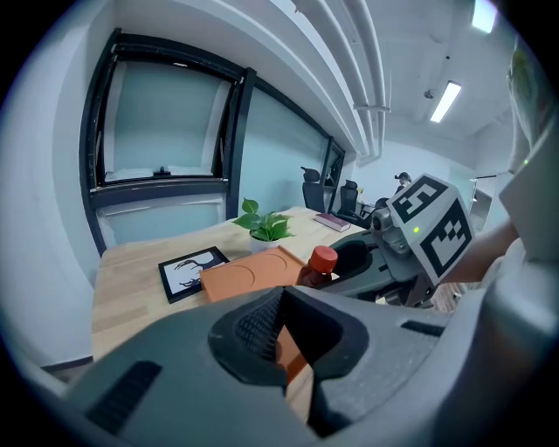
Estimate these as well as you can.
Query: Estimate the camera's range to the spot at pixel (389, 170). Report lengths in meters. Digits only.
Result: 2.73
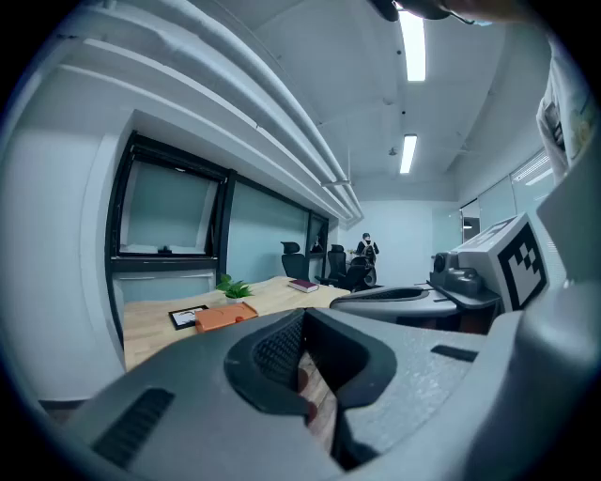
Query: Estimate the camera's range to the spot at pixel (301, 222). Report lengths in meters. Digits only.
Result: 2.57
